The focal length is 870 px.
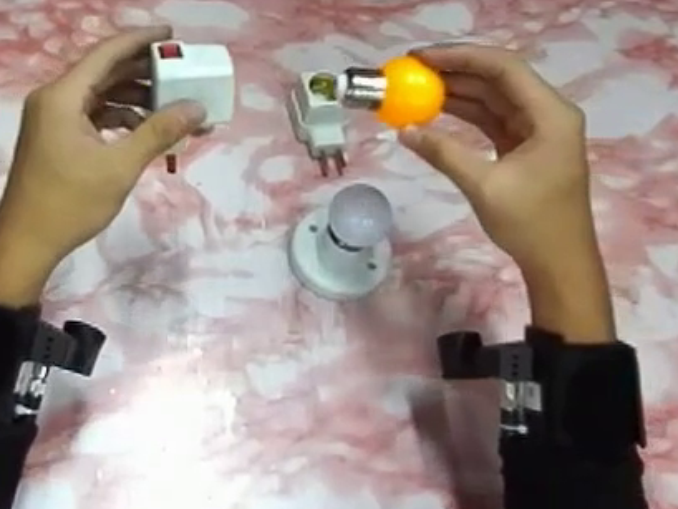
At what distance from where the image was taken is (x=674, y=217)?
0.768m

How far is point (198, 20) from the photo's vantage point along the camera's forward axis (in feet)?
2.470

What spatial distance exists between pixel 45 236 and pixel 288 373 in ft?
0.769

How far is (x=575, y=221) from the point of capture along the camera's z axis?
50.6 centimetres

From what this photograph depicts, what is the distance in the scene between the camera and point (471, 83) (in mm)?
548

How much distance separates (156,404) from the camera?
0.587 meters

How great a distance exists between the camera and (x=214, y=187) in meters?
0.679

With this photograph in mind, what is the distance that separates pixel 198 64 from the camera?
0.473m

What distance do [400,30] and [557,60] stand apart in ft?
0.489

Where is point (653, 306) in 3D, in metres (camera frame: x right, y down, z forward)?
(0.232, 0.035, 0.721)

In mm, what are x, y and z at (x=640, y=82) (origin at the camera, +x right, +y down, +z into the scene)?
(269, -158, 835)

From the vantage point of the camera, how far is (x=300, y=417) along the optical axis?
609 millimetres

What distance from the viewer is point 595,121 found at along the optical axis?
0.801 meters

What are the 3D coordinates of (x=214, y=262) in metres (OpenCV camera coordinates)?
(-0.092, 0.006, 0.648)
